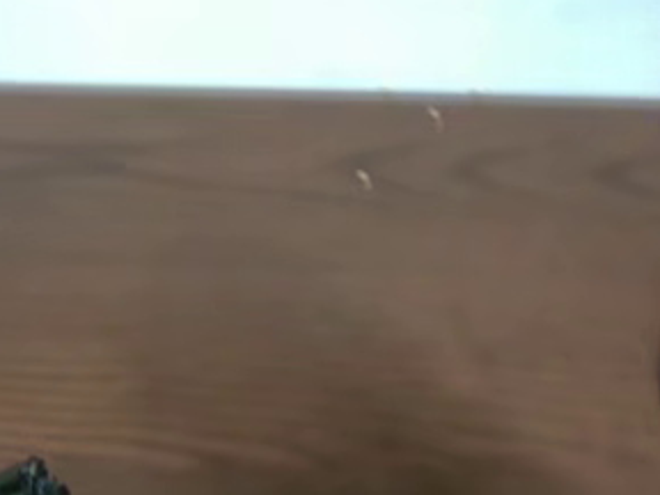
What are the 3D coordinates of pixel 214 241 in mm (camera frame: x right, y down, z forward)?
(-77, -4, 523)

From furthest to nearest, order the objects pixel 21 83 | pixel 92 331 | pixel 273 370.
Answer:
pixel 21 83, pixel 92 331, pixel 273 370

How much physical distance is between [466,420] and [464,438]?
1.2 centimetres

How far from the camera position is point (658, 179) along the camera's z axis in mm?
546

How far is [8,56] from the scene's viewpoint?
0.652 meters

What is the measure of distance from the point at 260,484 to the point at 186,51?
0.379 meters

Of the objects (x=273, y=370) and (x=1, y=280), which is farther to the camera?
(x=1, y=280)

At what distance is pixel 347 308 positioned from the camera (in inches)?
18.67

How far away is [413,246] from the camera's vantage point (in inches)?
20.05

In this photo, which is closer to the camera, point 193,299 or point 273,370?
point 273,370

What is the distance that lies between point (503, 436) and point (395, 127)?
29.0 cm

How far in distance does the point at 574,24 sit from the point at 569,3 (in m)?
0.019

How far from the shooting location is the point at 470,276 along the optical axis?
487 millimetres

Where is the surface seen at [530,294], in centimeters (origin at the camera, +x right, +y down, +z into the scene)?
(13.1, 3.1, 47.3)

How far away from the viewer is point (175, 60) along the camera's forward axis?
2.097ft

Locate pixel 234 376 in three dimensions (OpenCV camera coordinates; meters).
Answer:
(-0.053, 0.075, 0.442)

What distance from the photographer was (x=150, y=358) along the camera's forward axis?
0.456 meters

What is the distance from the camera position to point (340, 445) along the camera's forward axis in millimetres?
405

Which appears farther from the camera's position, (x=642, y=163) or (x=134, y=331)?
(x=642, y=163)

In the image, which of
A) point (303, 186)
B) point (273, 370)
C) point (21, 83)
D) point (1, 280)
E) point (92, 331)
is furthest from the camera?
point (21, 83)

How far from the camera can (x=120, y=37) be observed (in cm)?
62.9

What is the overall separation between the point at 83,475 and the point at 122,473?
0.020 meters

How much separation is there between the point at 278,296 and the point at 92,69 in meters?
0.297
